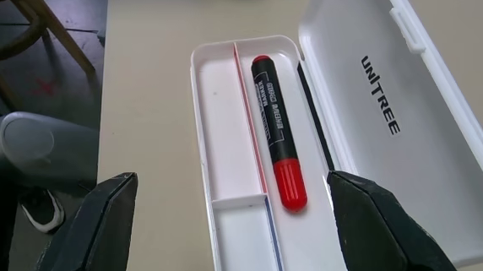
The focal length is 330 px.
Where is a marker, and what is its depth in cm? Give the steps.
Position in the image: (283, 152)
Edges: (266, 136), (289, 130)
Span in pixels = sqrt((289 - 266)^2 + (136 - 130)^2) = 24 px
Physical span ≈ 1.6 cm
Depth = focal length * physical span / span in pixels = 330 * 1.6 / 24 = 22.0 cm
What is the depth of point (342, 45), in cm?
21.6
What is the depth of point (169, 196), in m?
0.227
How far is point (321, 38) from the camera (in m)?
0.239
